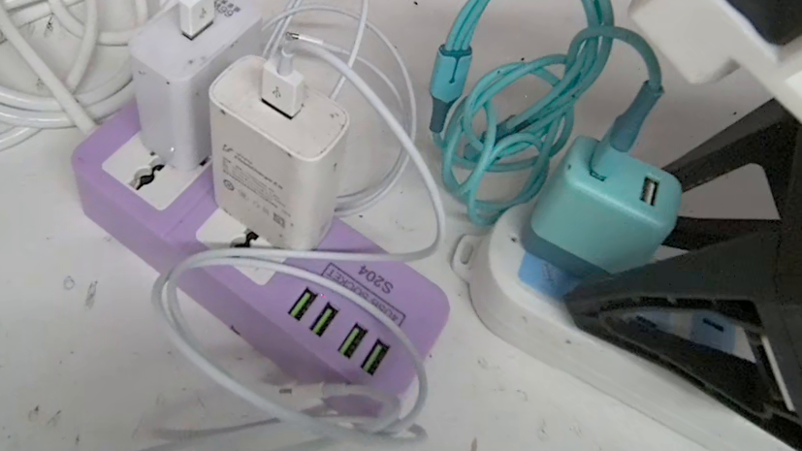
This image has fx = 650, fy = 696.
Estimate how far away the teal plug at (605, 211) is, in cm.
23.3
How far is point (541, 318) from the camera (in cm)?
24.9
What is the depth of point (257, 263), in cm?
23.6
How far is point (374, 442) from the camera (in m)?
0.239
